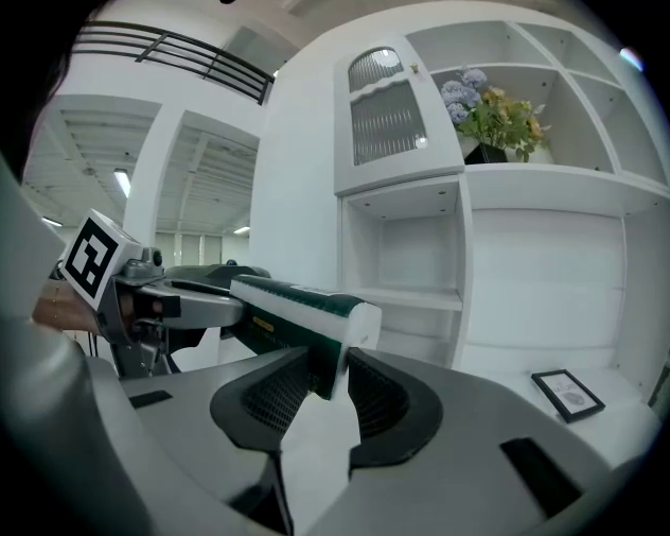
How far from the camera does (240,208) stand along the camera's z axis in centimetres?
361.9

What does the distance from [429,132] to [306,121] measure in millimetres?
990

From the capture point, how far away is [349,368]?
0.099 metres

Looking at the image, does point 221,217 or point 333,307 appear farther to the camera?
point 221,217

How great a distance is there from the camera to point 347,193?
38.5cm

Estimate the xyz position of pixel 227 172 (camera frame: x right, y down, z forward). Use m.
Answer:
(-1.744, -1.548, 2.077)

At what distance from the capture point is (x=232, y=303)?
0.450 feet

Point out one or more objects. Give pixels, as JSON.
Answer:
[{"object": "flower pot", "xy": [494, 118]}]

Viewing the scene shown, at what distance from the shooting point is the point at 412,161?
0.896 feet

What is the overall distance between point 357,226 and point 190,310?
41.0cm

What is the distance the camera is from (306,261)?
84.8 centimetres

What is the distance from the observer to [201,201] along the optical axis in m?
2.901

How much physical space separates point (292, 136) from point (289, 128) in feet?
0.359

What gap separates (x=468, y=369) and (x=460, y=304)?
0.372m

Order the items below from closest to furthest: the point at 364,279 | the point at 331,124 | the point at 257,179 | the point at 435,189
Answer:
the point at 435,189, the point at 364,279, the point at 331,124, the point at 257,179

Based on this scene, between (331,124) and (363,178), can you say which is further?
(331,124)

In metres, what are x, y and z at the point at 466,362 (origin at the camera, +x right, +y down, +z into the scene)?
(0.435, 0.312, 0.395)

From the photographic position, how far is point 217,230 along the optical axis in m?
5.284
